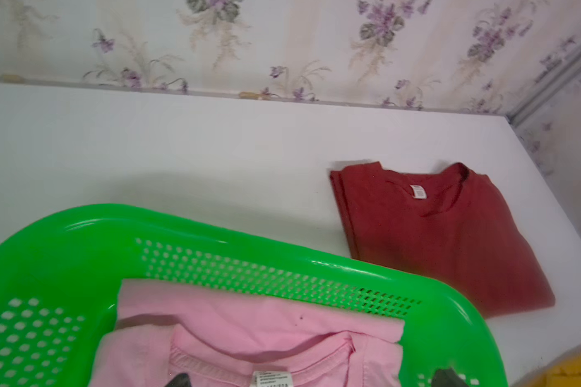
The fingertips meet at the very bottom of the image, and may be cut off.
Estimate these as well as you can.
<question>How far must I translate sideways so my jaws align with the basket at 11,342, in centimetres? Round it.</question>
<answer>left 19 centimetres</answer>
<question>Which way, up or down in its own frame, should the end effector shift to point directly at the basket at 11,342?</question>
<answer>down</answer>
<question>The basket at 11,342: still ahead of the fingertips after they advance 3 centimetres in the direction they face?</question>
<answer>yep</answer>
